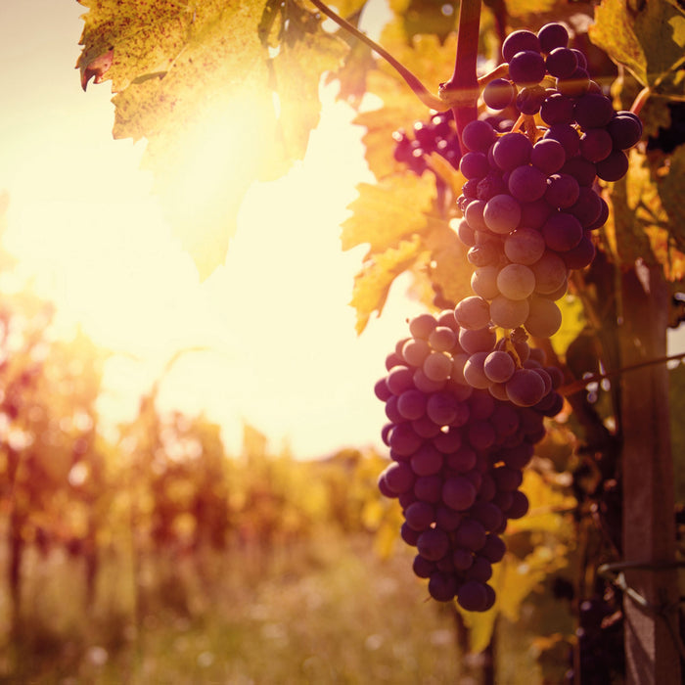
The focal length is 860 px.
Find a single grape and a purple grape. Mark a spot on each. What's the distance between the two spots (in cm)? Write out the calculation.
Single grape: pixel (501, 213), depth ~ 33.6 cm
Purple grape: pixel (520, 43), depth ~ 35.7 cm
Difference across the image ~ 7.5 cm
Depth difference = 35.7 - 33.6 = 2.1 cm
Distance = sqrt(difference across the image**2 + depth difference**2) = sqrt(7.5**2 + 2.1**2) = 7.8 cm
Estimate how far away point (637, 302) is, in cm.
50.5
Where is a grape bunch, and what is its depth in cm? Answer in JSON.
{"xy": [487, 332], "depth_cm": 37.2}
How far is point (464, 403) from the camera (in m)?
0.43
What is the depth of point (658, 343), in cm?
48.9
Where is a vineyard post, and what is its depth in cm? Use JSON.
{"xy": [649, 487], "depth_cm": 47.0}
